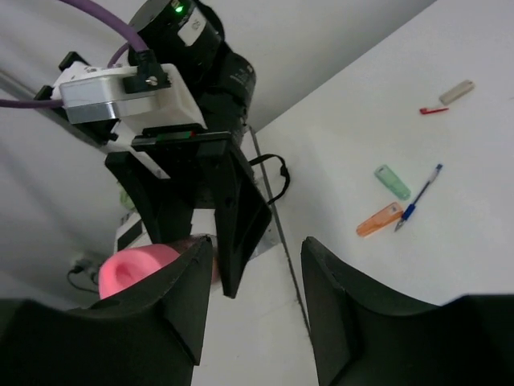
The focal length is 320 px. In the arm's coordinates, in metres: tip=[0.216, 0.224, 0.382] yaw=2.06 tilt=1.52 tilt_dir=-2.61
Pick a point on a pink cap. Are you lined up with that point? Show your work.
Pink cap: at (132, 269)
Spot straight below the gripper: (433, 362)
Error right in the picture: about -0.068 m
Error up in the picture: about -0.004 m
Picture right, in the arm's axes = (cos(yaw), sin(yaw)) = (cos(2.06), sin(2.06)) = (-0.470, 0.883)
Picture up, in the arm's axes = (-sin(yaw), cos(yaw)) = (-0.883, -0.470)
Move = error right * picture right + error up * picture up = -0.068 * (-0.470, 0.883) + (-0.004) * (-0.883, -0.470) = (0.035, -0.058) m
Target = tip + move = (0.216, 0.224) + (0.035, -0.058) = (0.251, 0.166) m
Length of the move = sqrt(0.035^2 + (-0.058)^2) = 0.068 m
Lined up (within 0.02 m)? 0.068 >= 0.02, so no
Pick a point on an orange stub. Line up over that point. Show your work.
Orange stub: at (379, 219)
Spot straight below the gripper: (433, 362)
Error right in the picture: about -0.018 m
Error up in the picture: about 0.221 m
Picture right, in the arm's axes = (cos(yaw), sin(yaw)) = (cos(2.06), sin(2.06)) = (-0.470, 0.883)
Picture up, in the arm's axes = (-sin(yaw), cos(yaw)) = (-0.883, -0.470)
Move = error right * picture right + error up * picture up = -0.018 * (-0.470, 0.883) + 0.221 * (-0.883, -0.470) = (-0.187, -0.120) m
Target = tip + move = (0.216, 0.224) + (-0.187, -0.120) = (0.029, 0.104) m
Length of the move = sqrt((-0.187)^2 + (-0.120)^2) = 0.222 m
Lined up before moving (within 0.02 m)? 0.222 >= 0.02, so no
